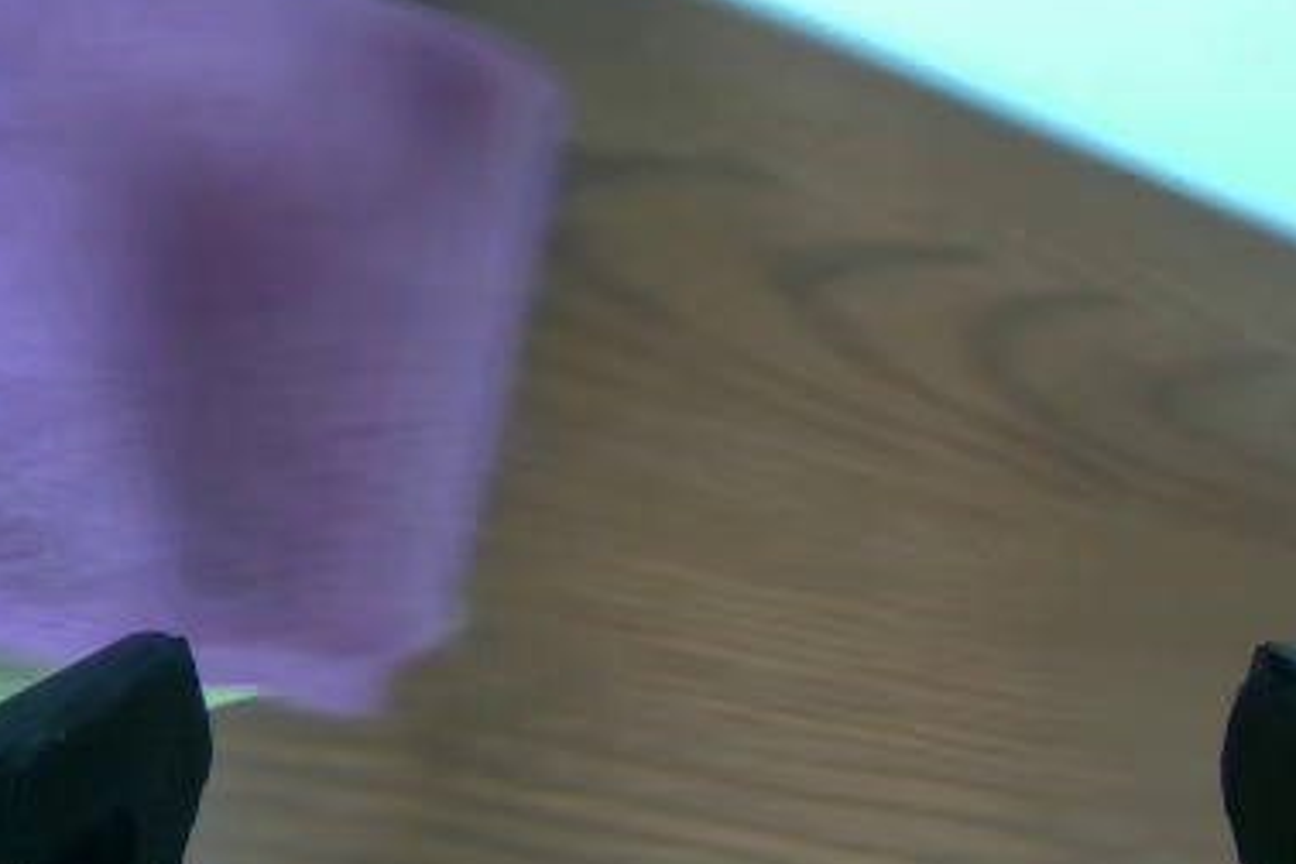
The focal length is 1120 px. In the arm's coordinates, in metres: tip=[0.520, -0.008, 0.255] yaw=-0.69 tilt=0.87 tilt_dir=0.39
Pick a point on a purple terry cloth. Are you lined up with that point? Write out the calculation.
Purple terry cloth: at (60, 361)
Spot straight below the gripper: (320, 650)
Error right in the image: about -0.055 m
Error up in the image: about 0.049 m
Image right, in the arm's axes = (cos(yaw), sin(yaw)) = (cos(-0.69), sin(-0.69)) = (0.771, -0.637)
Image up, in the arm's axes = (-sin(yaw), cos(yaw)) = (0.637, 0.771)
Move = error right * image right + error up * image up = -0.055 * (0.771, -0.637) + 0.049 * (0.637, 0.771) = (-0.011, 0.073) m
New position = tip + move = (0.520, -0.008) + (-0.011, 0.073) = (0.509, 0.065) m
Distance to move = sqrt((-0.011)^2 + 0.073^2) = 0.074 m
Lined up (within 0.02 m)? 0.074 >= 0.02, so no
